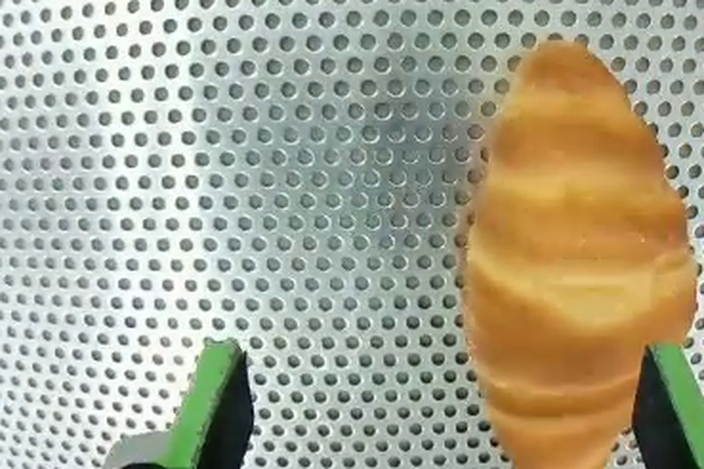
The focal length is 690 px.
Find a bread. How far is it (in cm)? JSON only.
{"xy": [579, 269], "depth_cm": 17.3}
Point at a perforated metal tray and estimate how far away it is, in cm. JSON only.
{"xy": [166, 98], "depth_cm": 20.5}
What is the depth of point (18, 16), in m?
0.19
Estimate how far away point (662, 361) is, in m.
0.12
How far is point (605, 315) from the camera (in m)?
0.17
